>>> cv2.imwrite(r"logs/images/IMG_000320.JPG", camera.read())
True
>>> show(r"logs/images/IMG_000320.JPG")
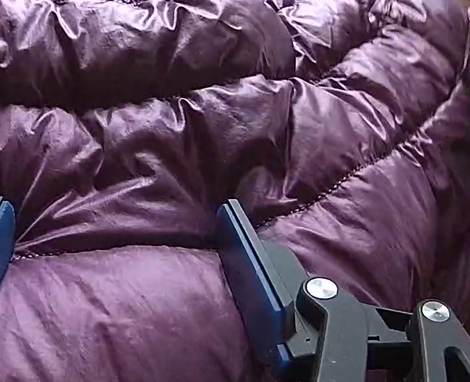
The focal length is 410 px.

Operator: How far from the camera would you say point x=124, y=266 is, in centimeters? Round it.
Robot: 11 centimetres
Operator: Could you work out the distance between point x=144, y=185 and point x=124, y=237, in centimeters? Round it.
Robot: 2 centimetres
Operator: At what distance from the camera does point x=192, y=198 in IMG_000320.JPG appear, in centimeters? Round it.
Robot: 13 centimetres
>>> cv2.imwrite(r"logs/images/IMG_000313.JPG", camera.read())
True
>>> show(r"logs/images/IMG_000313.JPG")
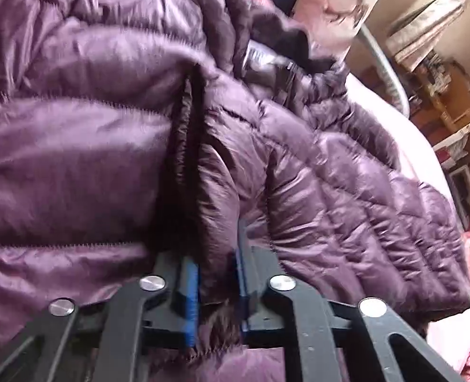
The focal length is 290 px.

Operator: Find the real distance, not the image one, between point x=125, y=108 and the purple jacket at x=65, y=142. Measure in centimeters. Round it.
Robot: 4 centimetres
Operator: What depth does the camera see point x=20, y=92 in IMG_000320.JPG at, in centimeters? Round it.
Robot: 12 centimetres
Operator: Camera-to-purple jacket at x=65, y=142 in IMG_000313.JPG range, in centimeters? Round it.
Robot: 10 centimetres
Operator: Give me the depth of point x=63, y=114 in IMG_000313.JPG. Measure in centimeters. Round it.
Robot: 10 centimetres
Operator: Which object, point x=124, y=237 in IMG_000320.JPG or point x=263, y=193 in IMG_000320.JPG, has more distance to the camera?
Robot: Point x=263, y=193 in IMG_000320.JPG
